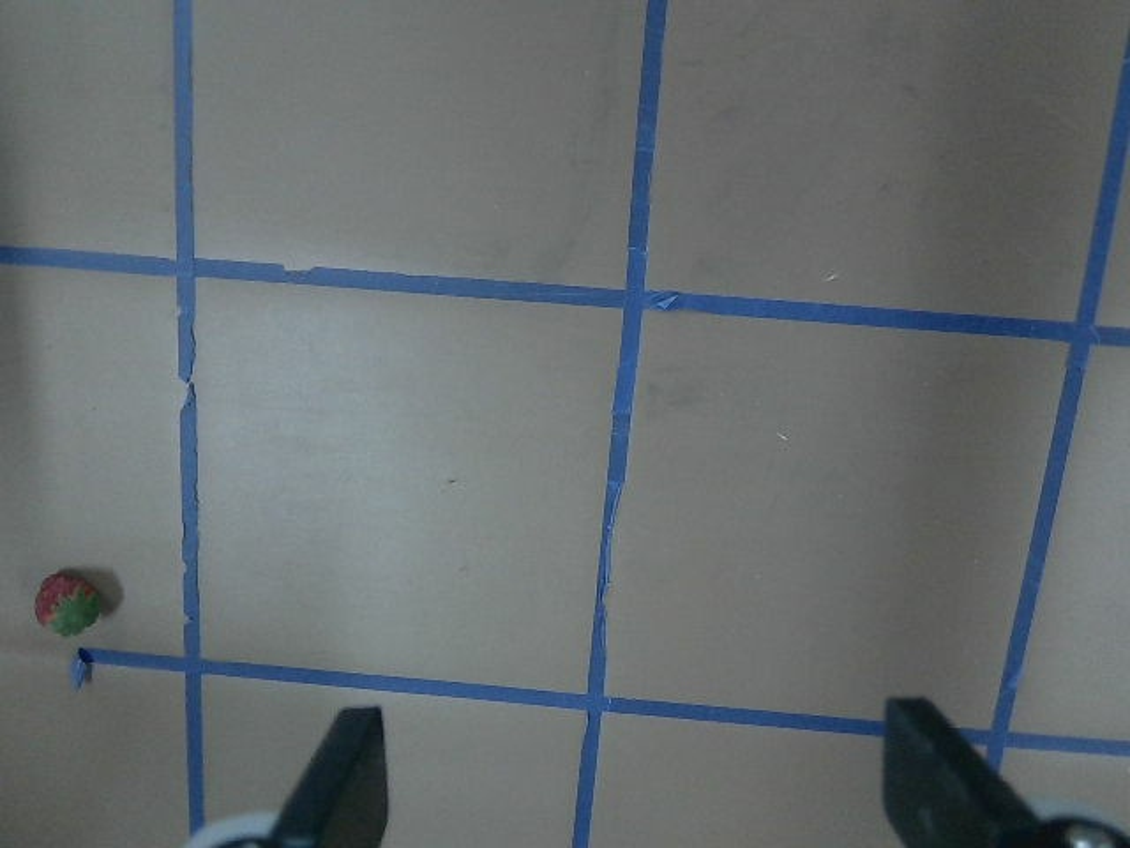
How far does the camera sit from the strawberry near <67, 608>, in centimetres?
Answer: Approx. 46.6 centimetres.
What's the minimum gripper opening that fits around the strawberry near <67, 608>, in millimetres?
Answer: Approx. 35 millimetres.
